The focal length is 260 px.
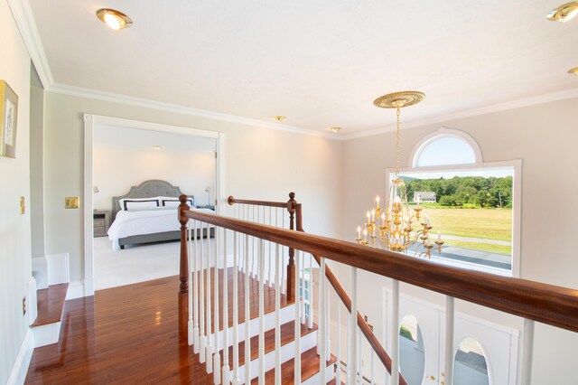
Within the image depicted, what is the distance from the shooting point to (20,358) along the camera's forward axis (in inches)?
66.7

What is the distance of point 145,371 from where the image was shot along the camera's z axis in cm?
181

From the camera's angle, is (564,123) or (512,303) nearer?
(512,303)

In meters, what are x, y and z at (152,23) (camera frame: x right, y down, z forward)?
(-0.91, -1.12, 1.75)

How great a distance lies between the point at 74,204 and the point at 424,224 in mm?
3704

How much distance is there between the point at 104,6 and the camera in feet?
5.21

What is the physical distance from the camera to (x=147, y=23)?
5.77 ft

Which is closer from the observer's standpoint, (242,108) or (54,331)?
(54,331)

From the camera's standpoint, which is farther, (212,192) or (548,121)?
(212,192)

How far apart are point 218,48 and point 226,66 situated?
0.29m

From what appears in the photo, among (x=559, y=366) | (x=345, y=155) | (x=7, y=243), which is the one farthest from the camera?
(x=345, y=155)

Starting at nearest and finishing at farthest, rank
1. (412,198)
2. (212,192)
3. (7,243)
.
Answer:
(7,243) < (412,198) < (212,192)

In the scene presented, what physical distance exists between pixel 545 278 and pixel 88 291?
5.25 metres

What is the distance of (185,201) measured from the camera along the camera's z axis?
2.04 m

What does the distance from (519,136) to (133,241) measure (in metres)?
6.56

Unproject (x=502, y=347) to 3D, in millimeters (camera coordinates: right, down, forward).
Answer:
(2710, 1965, 3346)

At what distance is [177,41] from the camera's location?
6.41 feet

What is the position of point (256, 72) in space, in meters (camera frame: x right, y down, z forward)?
(-0.30, -1.12, 2.48)

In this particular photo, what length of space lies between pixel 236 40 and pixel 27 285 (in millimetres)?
2419

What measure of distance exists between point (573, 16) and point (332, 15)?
1.49 meters

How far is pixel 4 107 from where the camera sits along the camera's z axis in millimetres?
1365

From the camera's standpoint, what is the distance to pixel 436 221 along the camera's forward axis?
170 inches

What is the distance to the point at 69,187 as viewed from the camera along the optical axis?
288cm
